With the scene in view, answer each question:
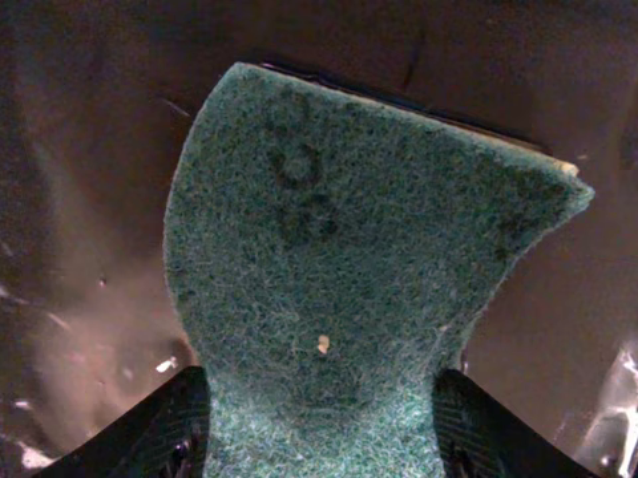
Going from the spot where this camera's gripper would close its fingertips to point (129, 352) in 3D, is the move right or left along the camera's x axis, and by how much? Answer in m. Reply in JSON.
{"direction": "left", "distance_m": 0.048}

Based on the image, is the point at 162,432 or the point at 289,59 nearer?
the point at 162,432

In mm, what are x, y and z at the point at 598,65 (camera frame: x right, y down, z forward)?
(61, -38, 93)

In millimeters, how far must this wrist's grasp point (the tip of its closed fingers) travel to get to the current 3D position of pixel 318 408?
6

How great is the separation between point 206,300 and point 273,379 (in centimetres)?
2.3

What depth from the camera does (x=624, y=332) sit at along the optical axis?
108mm

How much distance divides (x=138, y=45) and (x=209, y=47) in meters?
0.01

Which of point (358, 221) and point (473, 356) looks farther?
point (473, 356)

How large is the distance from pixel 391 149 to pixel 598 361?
0.08 m

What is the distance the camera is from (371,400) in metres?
0.10

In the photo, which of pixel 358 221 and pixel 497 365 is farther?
pixel 497 365

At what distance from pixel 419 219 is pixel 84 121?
0.08 m

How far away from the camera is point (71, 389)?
112mm

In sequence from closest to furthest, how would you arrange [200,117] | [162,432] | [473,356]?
[162,432] < [200,117] < [473,356]

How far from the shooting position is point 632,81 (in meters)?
0.09

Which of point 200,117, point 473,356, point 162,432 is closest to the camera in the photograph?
point 162,432

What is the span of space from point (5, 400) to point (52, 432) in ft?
0.05

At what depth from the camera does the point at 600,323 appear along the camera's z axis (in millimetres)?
108

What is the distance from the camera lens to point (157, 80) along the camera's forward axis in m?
0.09

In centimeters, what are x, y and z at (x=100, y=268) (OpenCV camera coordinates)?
(-5.2, 0.7, 10.3)

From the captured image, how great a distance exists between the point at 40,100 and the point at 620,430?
16.3 cm

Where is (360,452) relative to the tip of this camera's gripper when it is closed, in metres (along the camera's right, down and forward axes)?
(0.010, 0.017, 0.007)

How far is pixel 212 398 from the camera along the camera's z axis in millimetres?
103

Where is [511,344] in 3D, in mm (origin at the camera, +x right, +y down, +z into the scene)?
(49, 27, 109)

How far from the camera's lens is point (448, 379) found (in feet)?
0.29

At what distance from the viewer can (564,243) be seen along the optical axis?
4.04 inches
